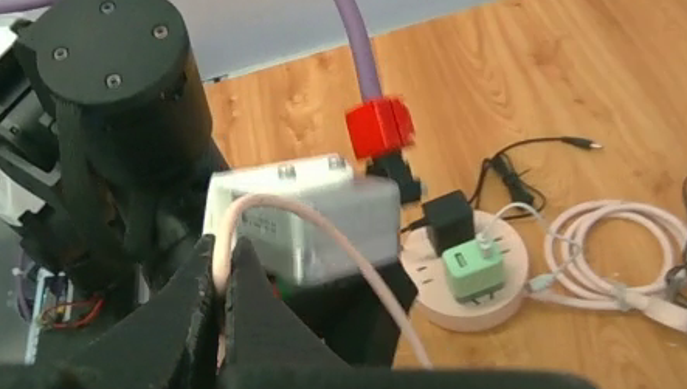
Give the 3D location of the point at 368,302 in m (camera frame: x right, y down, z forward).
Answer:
(0.009, 0.042, 0.264)

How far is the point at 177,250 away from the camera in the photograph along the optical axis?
271 mm

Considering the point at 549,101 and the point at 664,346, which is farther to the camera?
the point at 549,101

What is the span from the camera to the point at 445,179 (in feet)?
2.14

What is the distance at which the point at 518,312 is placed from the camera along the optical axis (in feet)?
1.85

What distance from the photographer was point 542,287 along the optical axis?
541 millimetres

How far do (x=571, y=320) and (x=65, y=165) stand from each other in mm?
425

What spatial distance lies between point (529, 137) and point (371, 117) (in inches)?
18.47

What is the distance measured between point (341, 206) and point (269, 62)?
69.9 centimetres

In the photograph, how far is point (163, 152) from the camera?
0.25 meters

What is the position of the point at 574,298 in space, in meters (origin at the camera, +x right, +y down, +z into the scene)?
(0.177, 0.080, 0.550)

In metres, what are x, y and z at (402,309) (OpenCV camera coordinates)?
(0.022, 0.044, 0.266)

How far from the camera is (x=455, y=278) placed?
1.681ft

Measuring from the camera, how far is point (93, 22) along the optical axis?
241 millimetres

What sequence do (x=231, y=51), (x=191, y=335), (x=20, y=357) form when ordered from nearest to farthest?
1. (x=191, y=335)
2. (x=20, y=357)
3. (x=231, y=51)

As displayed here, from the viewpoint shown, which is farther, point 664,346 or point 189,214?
point 664,346

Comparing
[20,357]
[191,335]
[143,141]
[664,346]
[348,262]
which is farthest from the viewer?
[20,357]

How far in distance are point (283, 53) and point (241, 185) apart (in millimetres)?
695

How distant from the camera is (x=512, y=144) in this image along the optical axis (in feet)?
2.17

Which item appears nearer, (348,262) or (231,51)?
(348,262)

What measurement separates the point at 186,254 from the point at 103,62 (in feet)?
0.28

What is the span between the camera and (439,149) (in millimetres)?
675

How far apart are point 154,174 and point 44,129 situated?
0.08 metres
